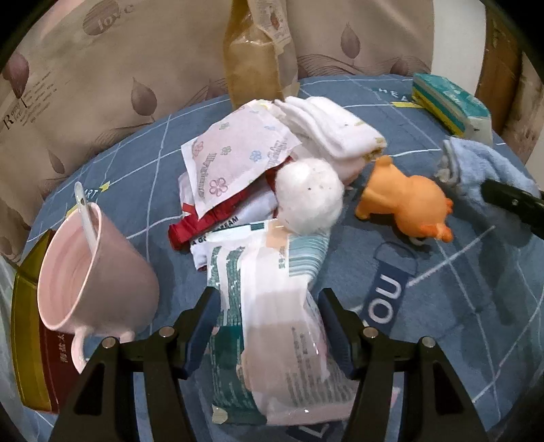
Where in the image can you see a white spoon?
[85,211]

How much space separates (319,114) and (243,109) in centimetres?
6.5

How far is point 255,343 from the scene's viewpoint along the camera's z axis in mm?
92

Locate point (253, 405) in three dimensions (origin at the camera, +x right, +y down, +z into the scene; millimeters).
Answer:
(-8, 86, 79)

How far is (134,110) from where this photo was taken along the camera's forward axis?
0.305 metres

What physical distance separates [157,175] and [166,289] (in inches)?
6.17

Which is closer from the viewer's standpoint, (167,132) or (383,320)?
(383,320)

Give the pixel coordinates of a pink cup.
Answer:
(88, 269)

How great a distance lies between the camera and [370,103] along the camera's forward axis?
26.0 centimetres

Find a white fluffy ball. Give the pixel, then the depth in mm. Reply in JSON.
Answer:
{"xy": [308, 197], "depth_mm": 103}

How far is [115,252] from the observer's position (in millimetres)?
104

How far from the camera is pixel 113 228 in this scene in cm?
11.2

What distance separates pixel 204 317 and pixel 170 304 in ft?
0.247

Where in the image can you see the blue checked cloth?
(442, 306)

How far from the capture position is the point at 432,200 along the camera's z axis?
0.370 ft

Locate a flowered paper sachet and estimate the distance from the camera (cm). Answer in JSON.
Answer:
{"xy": [235, 160], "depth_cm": 13.6}

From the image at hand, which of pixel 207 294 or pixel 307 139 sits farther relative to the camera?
pixel 307 139

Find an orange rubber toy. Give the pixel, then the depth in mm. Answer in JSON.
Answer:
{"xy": [405, 201], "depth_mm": 121}

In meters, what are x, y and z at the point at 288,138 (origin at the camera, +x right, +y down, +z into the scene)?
(0.014, -0.065, 0.131)

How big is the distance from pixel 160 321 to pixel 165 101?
0.400m

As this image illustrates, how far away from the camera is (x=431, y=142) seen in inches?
7.86

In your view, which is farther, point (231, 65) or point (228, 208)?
point (231, 65)

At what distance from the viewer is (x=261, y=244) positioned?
12.4cm
